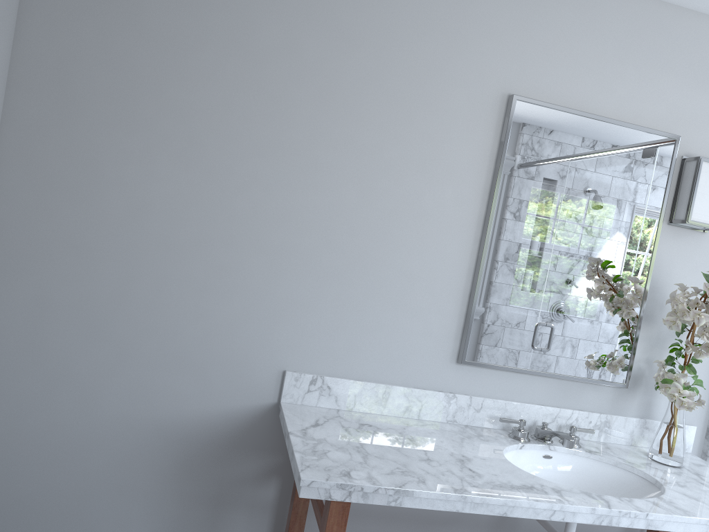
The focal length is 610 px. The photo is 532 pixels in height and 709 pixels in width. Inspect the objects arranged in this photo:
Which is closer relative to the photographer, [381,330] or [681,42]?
[381,330]

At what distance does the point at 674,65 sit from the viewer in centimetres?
231

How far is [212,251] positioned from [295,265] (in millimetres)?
278

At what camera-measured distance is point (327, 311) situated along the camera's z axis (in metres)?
2.13

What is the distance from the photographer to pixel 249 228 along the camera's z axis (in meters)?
2.05

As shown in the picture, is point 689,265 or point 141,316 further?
point 689,265

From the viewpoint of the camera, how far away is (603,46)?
2.25 m

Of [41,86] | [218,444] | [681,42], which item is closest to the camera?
[41,86]

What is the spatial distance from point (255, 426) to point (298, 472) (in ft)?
1.99

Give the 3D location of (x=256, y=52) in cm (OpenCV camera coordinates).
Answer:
(-32, -70, 201)

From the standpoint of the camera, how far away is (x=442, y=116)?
7.05 feet

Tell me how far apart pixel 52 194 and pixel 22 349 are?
19.7 inches

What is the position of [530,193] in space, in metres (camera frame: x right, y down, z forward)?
(0.63, -0.26, 2.21)

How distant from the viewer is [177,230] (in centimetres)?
201

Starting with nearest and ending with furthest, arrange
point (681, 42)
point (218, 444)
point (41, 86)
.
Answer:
point (41, 86) → point (218, 444) → point (681, 42)

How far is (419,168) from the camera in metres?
2.15

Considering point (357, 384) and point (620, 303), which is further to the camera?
point (620, 303)

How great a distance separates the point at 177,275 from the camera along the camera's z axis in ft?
6.62

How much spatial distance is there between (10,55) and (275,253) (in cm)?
100

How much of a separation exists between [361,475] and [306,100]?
120 centimetres

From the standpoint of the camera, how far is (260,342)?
2.09 meters

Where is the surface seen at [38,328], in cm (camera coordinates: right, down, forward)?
(-100, 20, 195)

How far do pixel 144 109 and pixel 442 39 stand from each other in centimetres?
103
